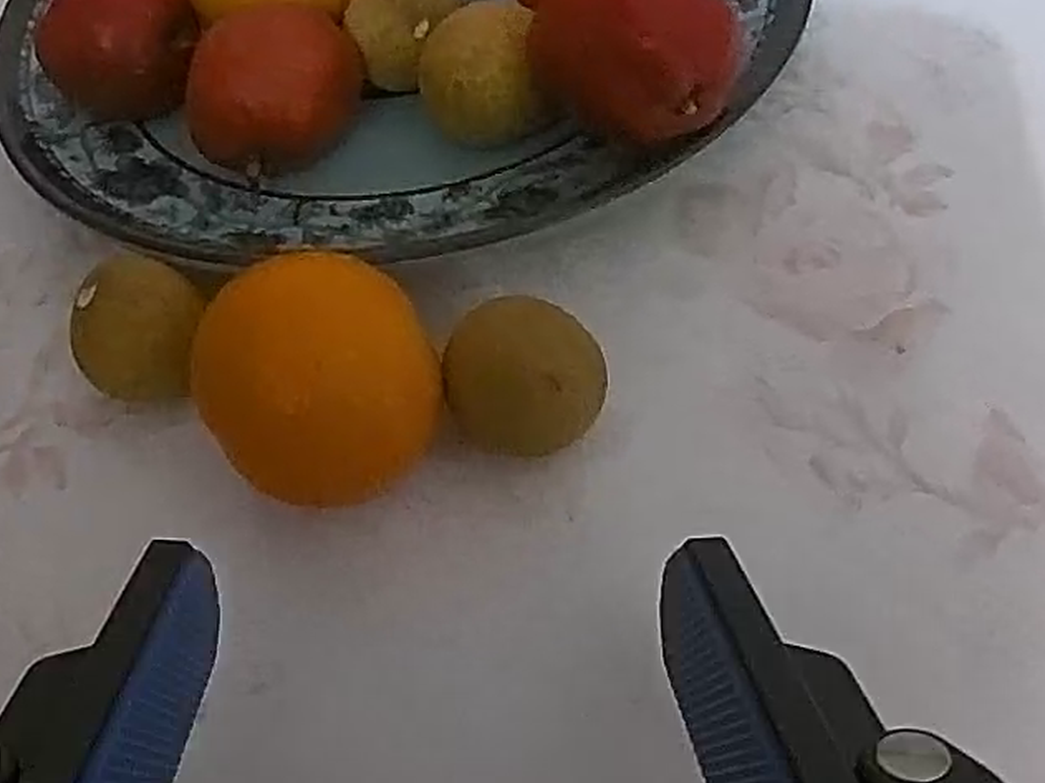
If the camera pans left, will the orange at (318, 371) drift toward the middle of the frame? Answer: Yes.
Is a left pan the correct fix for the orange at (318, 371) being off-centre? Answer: Yes.
